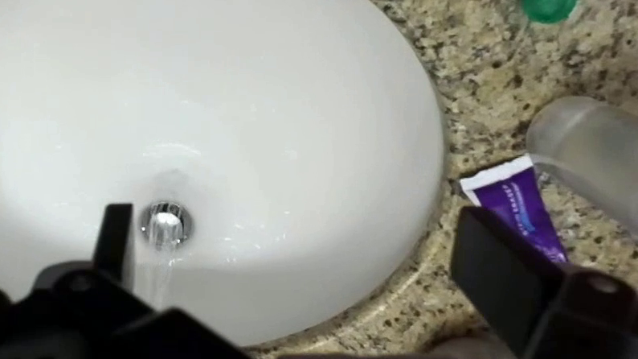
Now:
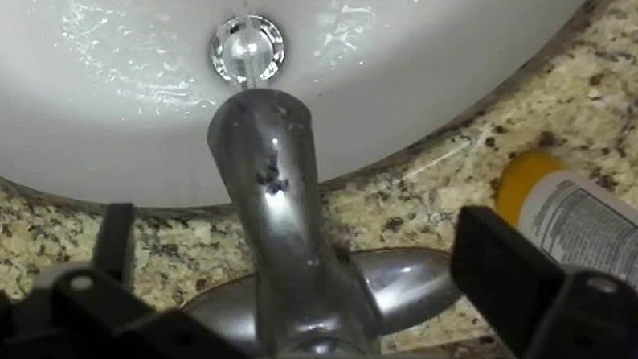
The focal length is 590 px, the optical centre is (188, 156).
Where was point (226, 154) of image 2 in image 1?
hidden
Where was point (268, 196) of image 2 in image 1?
out of view
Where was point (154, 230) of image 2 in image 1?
hidden
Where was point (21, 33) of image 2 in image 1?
[31, 206]
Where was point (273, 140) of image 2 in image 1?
hidden
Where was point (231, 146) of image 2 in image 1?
hidden
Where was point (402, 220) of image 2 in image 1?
out of view
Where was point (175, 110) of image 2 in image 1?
hidden
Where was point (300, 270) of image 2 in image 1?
out of view
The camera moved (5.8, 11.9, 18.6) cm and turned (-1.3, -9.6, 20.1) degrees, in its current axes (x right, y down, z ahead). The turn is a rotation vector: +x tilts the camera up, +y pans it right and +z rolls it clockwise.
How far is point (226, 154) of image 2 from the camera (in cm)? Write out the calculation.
Match in image 1: hidden, so can't triangulate
Depth ~ 22.8 cm
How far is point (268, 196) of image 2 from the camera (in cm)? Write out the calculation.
Match in image 1: out of view, so can't triangulate
Depth ~ 22.6 cm
